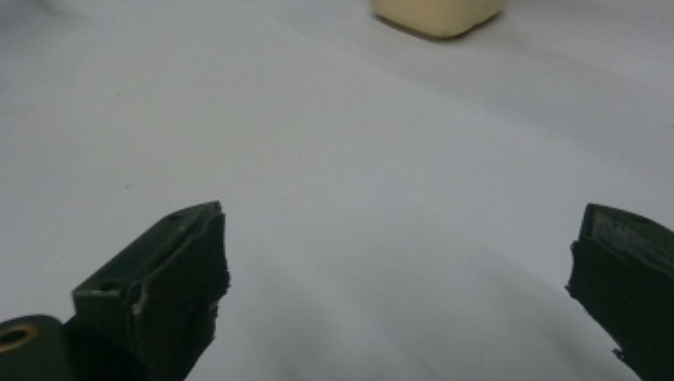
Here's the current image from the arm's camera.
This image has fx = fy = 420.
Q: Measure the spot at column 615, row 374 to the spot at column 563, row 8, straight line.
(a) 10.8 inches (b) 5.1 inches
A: (a)
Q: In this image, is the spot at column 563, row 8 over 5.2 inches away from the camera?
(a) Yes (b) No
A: (a)
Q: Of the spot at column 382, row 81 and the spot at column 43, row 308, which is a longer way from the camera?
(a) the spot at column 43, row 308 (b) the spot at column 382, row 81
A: (b)
